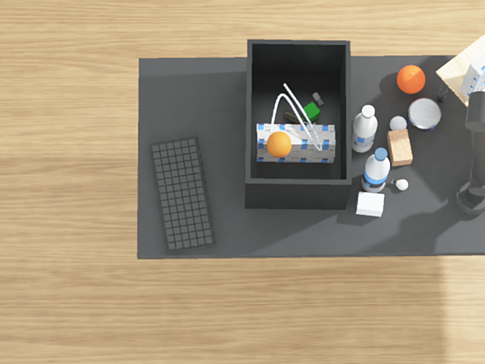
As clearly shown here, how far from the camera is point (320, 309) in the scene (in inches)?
182.17

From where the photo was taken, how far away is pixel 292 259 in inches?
183.97

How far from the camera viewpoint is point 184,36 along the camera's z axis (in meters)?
4.89

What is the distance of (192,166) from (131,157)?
85.3cm

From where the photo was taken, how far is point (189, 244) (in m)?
3.88

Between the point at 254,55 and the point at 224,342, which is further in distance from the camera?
the point at 224,342

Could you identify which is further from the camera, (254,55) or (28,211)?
(28,211)

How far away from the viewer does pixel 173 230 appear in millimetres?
3893

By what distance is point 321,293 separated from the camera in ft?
15.23

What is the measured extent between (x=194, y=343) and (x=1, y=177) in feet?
2.63

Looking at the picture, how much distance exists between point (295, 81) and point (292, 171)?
0.25m

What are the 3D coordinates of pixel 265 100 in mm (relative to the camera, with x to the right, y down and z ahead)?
(61, -215, 4016)

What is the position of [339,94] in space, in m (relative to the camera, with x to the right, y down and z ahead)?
(0.255, -0.231, 4.021)

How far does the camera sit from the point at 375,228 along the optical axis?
3915 millimetres

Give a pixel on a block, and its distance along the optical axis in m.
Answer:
[370, 204], 3.883 m

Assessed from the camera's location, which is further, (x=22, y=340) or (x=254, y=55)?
(x=22, y=340)

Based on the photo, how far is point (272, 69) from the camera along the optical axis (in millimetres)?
3995

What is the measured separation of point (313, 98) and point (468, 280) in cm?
96.5
